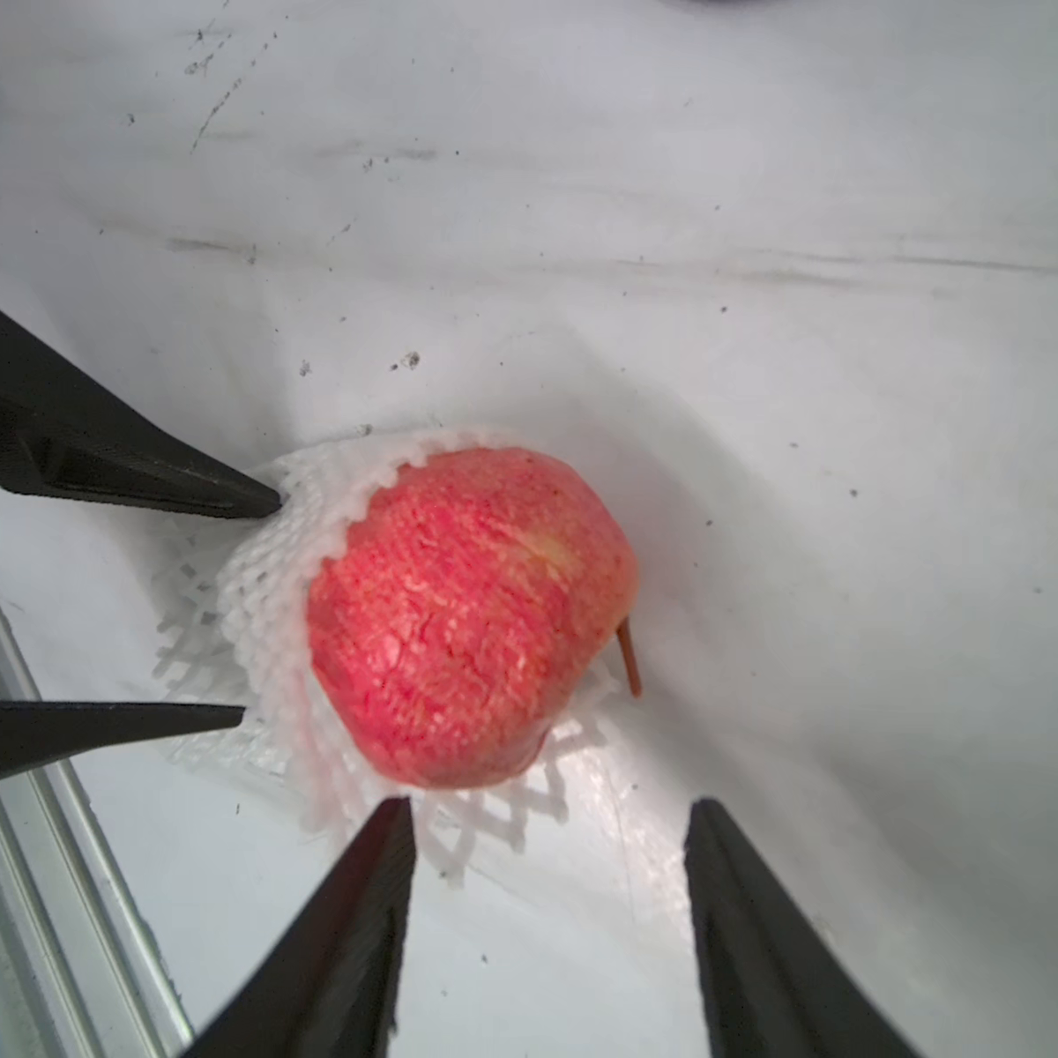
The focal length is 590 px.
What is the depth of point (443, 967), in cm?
15.5
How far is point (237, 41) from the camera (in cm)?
20.3
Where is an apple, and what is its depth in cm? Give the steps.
Location: (470, 604)
Edge pixels: (385, 488), (550, 727)
Size in the image = sqrt((550 - 385)**2 + (727 - 488)**2) = 290 px
True size ~ 5.1 cm
Distance from the camera = focal length * true size / size in the image = 590 * 5.1 / 290 = 10.4 cm
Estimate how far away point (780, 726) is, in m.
0.127
